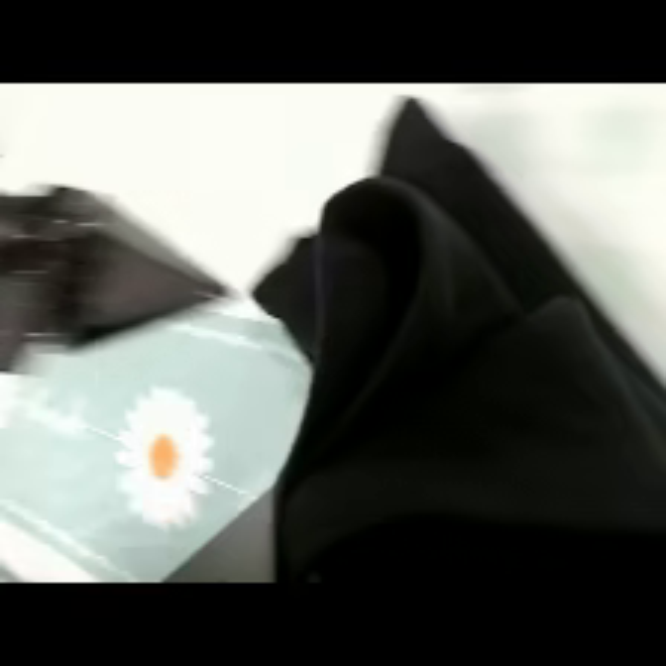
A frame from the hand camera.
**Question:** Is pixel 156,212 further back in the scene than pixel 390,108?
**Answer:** Yes

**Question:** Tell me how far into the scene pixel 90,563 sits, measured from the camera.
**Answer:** 66.2 centimeters

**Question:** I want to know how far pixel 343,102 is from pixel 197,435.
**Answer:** 29.2 centimeters

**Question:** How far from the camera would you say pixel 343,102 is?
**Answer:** 51.5 centimeters

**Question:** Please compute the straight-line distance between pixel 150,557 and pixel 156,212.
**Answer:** 31.5 centimeters

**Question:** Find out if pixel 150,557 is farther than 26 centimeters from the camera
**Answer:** Yes

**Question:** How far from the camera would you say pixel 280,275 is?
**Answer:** 53.1 centimeters

